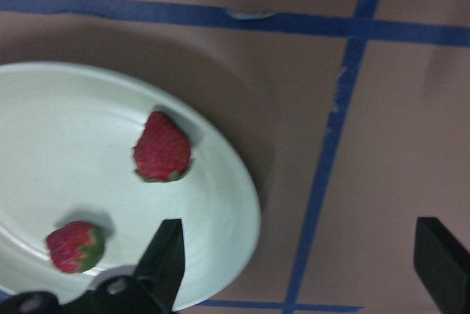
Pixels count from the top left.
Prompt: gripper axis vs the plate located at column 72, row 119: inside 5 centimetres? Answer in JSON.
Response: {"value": false}

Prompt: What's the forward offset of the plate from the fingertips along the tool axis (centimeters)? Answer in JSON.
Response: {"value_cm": 4.0}

